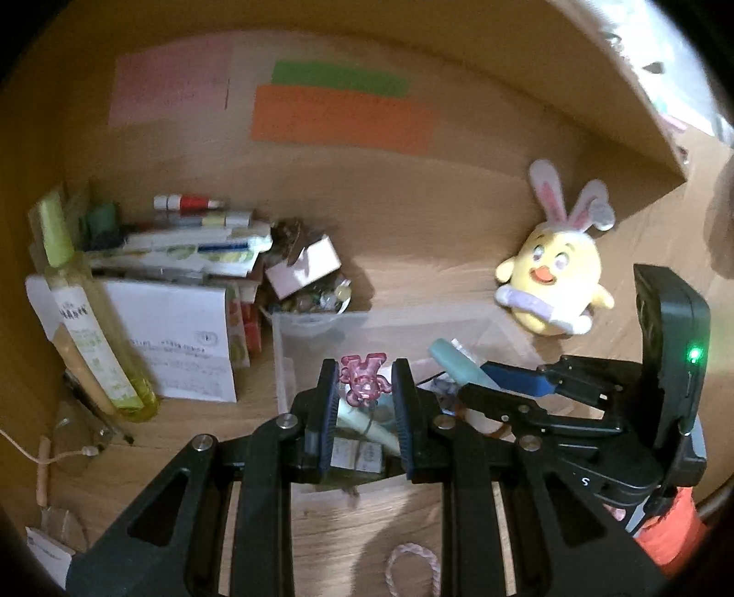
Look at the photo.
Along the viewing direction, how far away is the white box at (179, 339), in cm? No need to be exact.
19

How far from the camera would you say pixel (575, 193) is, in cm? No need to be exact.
41

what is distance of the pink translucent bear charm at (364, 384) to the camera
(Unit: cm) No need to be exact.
13

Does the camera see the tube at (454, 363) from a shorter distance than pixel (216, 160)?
Yes

